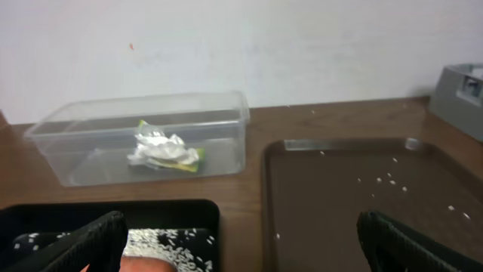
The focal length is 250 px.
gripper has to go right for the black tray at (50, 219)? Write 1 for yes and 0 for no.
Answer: 0
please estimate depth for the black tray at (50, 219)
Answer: Approx. 30.1 centimeters.
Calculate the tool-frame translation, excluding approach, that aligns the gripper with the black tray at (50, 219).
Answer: 23.8 centimeters left; 15.3 centimeters down.
